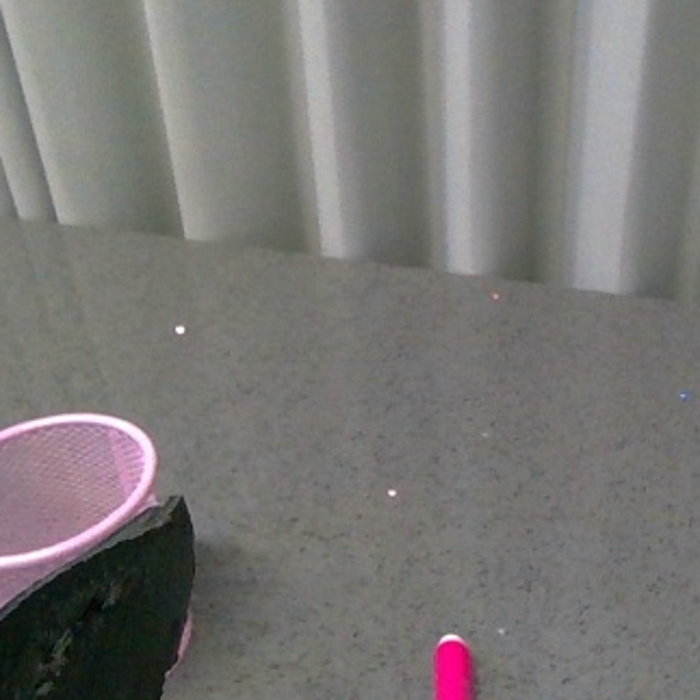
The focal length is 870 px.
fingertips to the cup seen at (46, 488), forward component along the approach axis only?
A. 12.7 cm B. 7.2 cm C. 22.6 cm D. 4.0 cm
C

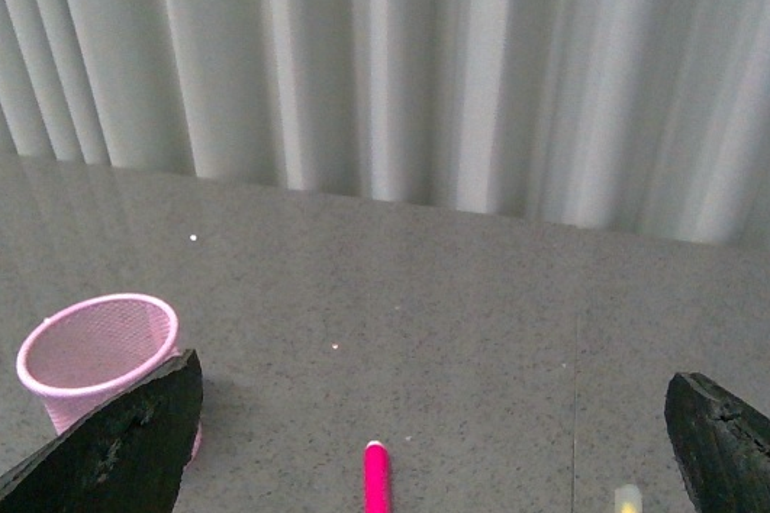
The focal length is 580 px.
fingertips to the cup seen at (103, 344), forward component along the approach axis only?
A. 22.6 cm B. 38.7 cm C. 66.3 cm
A

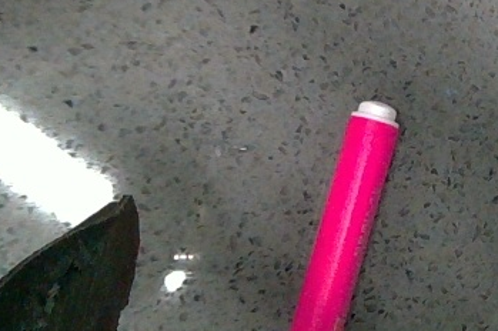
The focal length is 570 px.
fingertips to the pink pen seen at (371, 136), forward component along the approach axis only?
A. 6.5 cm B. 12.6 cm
A

